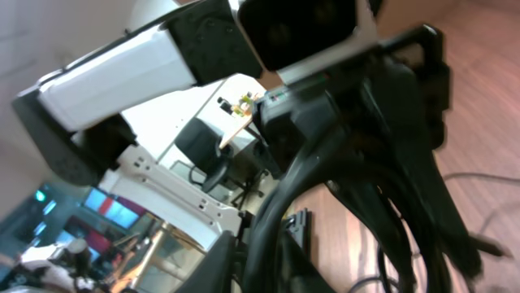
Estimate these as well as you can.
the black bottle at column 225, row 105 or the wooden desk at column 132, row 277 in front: wooden desk
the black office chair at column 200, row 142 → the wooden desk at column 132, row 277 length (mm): 1605
